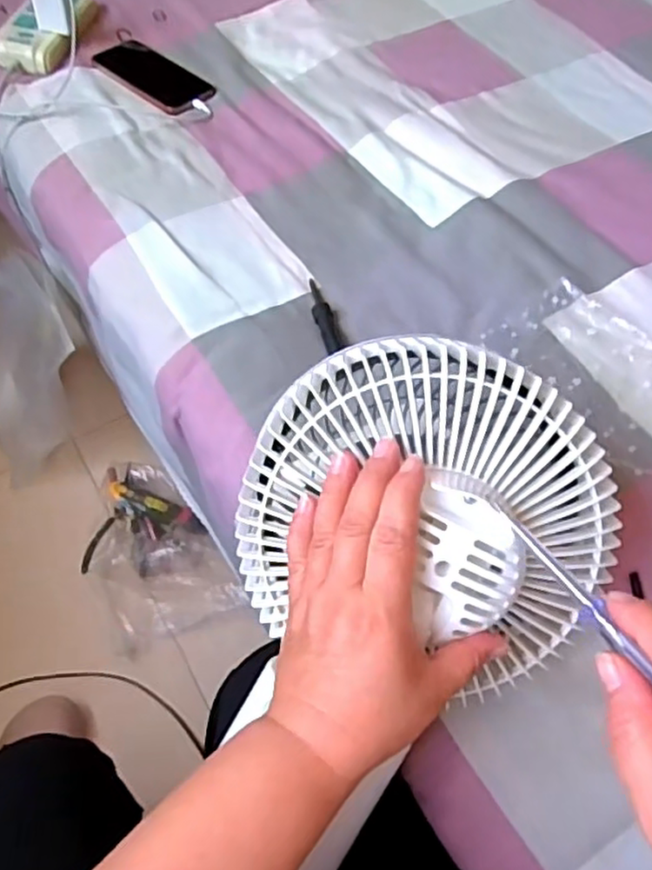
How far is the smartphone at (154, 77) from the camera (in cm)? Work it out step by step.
Opposite edges: (110, 47), (205, 105)
Real size across the line of sight: about 14.5 cm
Size in pixels = sqrt((205 - 110)^2 + (105 - 47)^2) = 111 px
Focal length: about 670 px
Distance from the camera = focal length * real size / size in pixels = 670 * 14.5 / 111 = 87.5 cm
